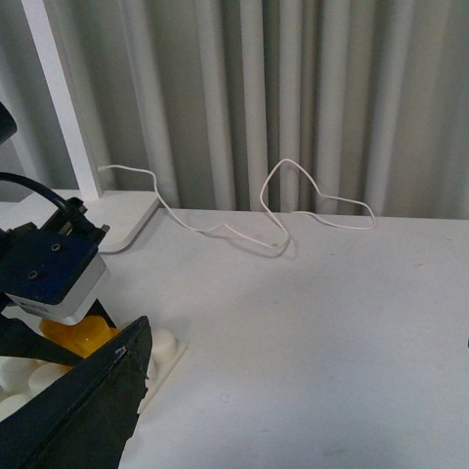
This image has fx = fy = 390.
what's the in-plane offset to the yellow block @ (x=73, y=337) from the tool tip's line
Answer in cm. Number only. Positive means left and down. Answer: 14.9, 12.9
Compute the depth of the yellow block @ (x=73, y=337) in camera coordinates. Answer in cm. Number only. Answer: 27.5
